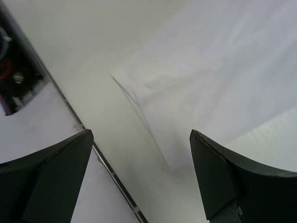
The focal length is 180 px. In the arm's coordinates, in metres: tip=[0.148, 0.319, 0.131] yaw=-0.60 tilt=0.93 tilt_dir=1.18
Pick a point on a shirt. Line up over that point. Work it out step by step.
Shirt: at (209, 69)
Going straight down, the gripper lands at: (166, 127)
Offset right in the picture ≈ 0.059 m
Offset up in the picture ≈ 0.079 m
Picture right, in the arm's axes = (cos(yaw), sin(yaw)) = (cos(-0.60), sin(-0.60)) = (0.825, -0.565)
Picture up, in the arm's axes = (-sin(yaw), cos(yaw)) = (0.565, 0.825)
Move = offset right × picture right + offset up × picture up = 0.059 × (0.825, -0.565) + 0.079 × (0.565, 0.825) = (0.093, 0.032) m
New position = tip + move = (0.148, 0.319) + (0.093, 0.032) = (0.241, 0.351) m
Distance to move = √(0.093² + 0.032²) = 0.098 m
Lined up already (within 0.02 m)? 0.098 ≥ 0.02, so no
